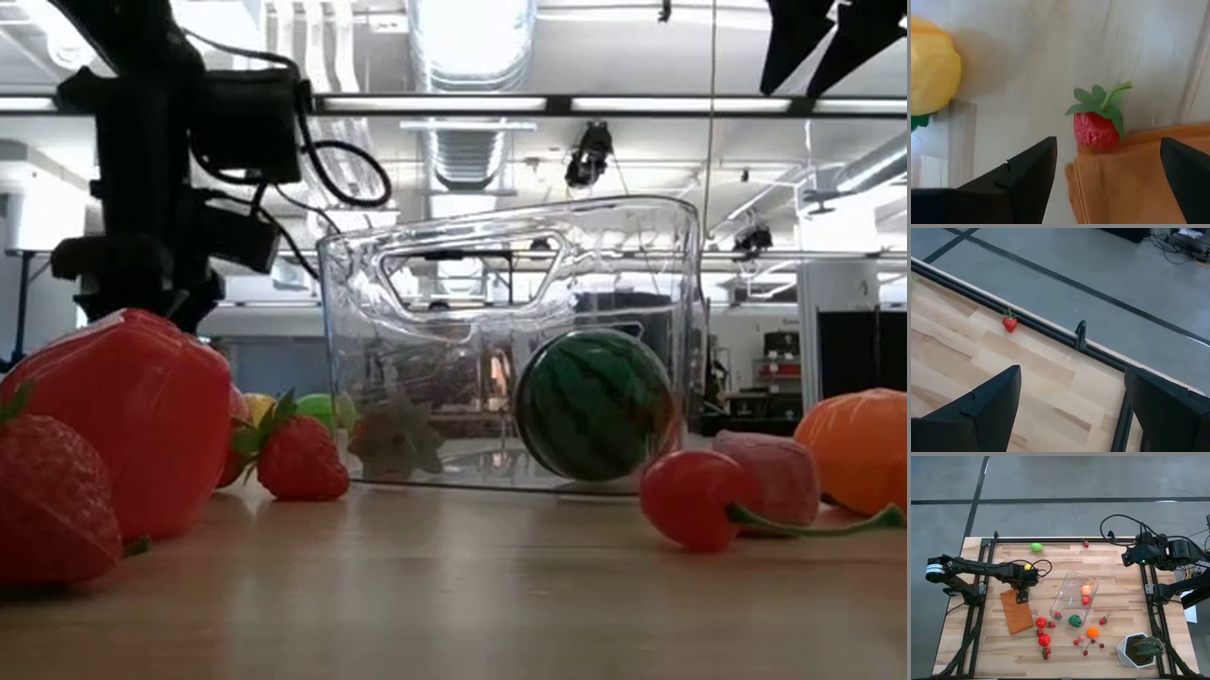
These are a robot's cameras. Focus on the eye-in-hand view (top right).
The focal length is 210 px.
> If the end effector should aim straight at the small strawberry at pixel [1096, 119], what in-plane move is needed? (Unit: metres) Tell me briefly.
Jog 0.006 m left and 0.008 m up.
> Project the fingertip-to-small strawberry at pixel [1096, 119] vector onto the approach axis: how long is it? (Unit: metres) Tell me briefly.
The small strawberry at pixel [1096, 119] is 0.016 m ahead.
